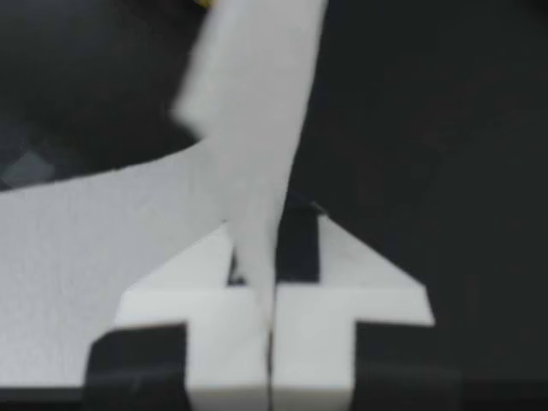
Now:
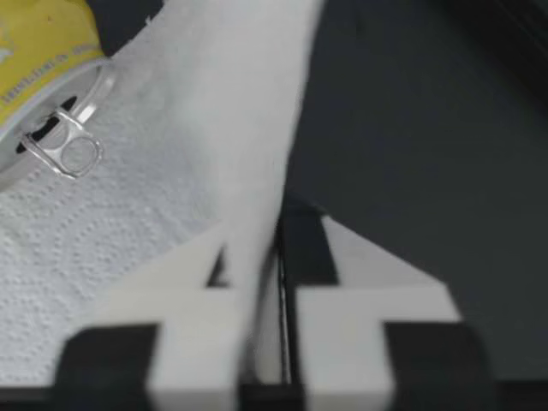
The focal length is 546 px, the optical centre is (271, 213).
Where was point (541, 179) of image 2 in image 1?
[545, 34]
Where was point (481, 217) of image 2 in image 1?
[514, 54]
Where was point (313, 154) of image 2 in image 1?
[407, 26]
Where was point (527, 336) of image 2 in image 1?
out of view
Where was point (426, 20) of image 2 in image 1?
out of view
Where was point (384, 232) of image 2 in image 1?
[458, 62]
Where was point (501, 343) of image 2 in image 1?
[545, 120]
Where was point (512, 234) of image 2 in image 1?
[536, 63]
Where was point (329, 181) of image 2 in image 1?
[419, 39]
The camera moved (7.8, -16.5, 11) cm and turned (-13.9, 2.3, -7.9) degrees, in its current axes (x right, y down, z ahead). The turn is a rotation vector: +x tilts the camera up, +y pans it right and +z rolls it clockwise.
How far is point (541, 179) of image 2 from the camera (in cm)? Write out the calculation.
Match in image 1: (545, 34)
Lens distortion: small
Corrected for the turn = (545, 34) rotated by (13.9, -2.3, 7.9) degrees = (579, -78)
Parallax in y = -78 - 179 = -257 px
Pixels from centre = -78 - 213 = -291 px
Depth = (focal length * move down - pixels from centre * move ahead) / parallax = (546 * (-16.5) - (-291) * 11) / (-257) = (-9009 - (-3201)) / (-257) = -5808 / (-257) = 22.6 cm
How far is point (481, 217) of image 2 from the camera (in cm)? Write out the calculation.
Match in image 1: (514, 54)
Lens distortion: small
Corrected for the turn = (514, 54) rotated by (13.9, -2.3, 7.9) degrees = (541, -60)
Parallax in y = -60 - 217 = -277 px
Pixels from centre = -60 - 213 = -273 px
Depth = (focal length * move down - pixels from centre * move ahead) / parallax = (546 * (-16.5) - (-273) * 11) / (-277) = (-9009 - (-3003)) / (-277) = -6006 / (-277) = 21.7 cm
